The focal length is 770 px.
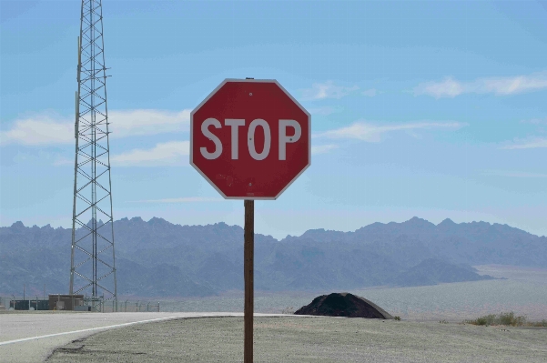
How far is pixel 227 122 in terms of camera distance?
8633 mm

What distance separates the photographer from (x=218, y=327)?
75.6 ft

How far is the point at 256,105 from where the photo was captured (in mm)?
8758

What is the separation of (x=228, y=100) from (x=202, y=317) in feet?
61.6

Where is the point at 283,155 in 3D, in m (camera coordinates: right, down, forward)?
(0.11, -0.30, 8.67)

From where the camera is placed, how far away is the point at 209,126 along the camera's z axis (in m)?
8.59

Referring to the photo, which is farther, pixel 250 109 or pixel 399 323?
pixel 399 323

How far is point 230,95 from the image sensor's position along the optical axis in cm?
872

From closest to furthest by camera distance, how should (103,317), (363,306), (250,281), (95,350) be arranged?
(250,281) < (95,350) < (103,317) < (363,306)

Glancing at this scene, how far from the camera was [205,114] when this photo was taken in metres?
8.62

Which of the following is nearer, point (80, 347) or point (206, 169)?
point (206, 169)

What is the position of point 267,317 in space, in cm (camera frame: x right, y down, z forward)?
(-23, 497, 2836)

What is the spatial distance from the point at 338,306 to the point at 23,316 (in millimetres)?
20963

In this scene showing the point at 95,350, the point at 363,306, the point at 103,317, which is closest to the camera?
the point at 95,350

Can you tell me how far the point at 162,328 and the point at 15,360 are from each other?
916cm

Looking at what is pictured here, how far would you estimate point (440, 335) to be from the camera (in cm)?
2412

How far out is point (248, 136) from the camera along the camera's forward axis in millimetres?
8617

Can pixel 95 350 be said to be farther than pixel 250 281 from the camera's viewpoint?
Yes

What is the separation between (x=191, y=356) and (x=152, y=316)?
46.2 feet

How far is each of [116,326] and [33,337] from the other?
5.26 meters

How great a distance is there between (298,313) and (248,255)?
35445 mm

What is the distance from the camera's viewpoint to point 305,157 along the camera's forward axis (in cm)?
872

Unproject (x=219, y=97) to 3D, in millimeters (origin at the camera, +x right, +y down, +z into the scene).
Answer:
(-602, -938, 8672)
